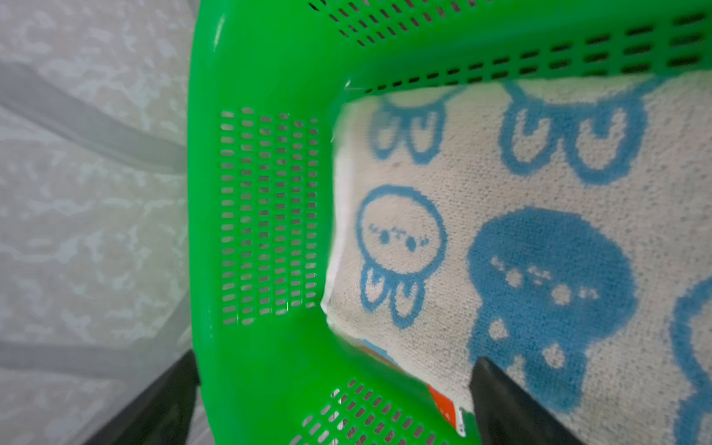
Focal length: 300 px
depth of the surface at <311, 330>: 0.223 m.
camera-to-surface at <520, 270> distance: 0.120 m.
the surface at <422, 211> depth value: 0.141 m.
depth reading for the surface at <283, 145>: 0.198 m.
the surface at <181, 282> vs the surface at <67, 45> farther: The surface at <181, 282>.
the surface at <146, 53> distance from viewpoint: 0.184 m.
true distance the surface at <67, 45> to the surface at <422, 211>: 0.218 m.
